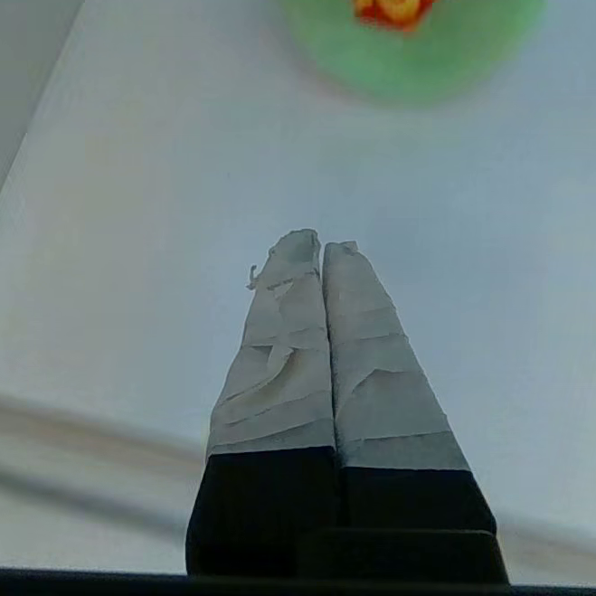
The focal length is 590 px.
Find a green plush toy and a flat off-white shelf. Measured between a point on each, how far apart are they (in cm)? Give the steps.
Green plush toy: at (407, 44), depth: about 28.5 cm
Flat off-white shelf: at (583, 261), depth: about 24.4 cm
Difference in the image plane: about 12.4 cm
Depth difference = 28.5 - 24.4 = 4.1 cm
Straight-line distance = sqrt(difference in the image plane^2 + depth difference^2) = sqrt(12.4^2 + 4.1^2) = 13.1 cm
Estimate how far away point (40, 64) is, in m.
0.300
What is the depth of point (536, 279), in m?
0.245
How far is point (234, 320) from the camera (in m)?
0.257
